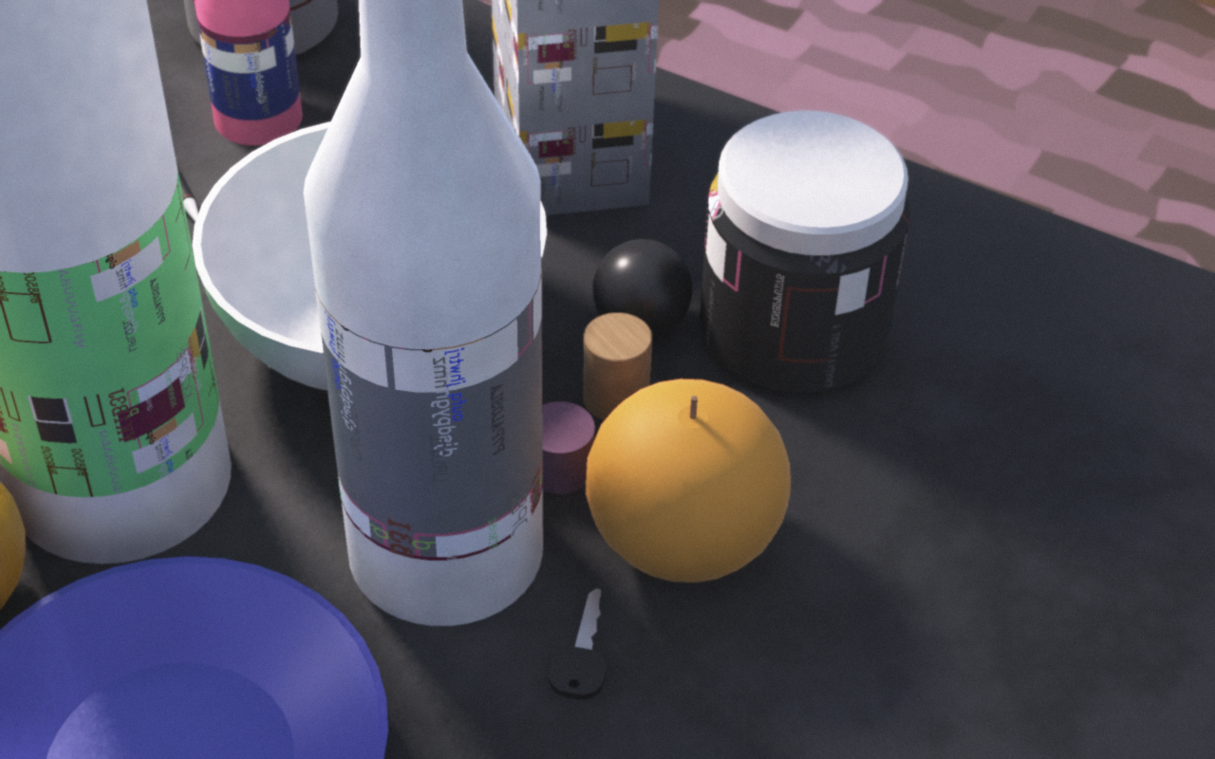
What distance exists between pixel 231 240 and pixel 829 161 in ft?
0.835

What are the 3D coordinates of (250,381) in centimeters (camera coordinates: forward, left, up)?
(82.5, 15.0, -0.1)

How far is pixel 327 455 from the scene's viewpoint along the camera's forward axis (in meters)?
0.797

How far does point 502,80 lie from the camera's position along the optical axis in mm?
908

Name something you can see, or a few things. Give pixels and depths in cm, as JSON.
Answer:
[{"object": "jar", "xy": [803, 250], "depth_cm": 76.5}, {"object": "key", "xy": [580, 658], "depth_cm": 72.6}]

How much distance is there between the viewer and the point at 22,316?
2.163 ft

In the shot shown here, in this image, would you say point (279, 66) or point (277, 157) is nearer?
point (277, 157)

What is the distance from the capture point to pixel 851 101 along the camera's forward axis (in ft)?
7.621

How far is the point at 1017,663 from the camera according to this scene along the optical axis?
733 millimetres

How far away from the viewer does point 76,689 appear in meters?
0.710

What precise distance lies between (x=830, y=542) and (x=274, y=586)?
0.216 meters

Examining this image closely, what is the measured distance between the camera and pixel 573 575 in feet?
2.486

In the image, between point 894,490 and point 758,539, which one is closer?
point 758,539

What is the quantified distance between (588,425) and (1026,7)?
183.0 cm

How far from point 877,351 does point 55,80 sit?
0.371 metres

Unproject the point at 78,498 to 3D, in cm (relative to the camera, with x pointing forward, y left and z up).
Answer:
(72.9, 19.7, -4.4)

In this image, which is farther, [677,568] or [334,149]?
[677,568]

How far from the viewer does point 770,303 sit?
0.785m
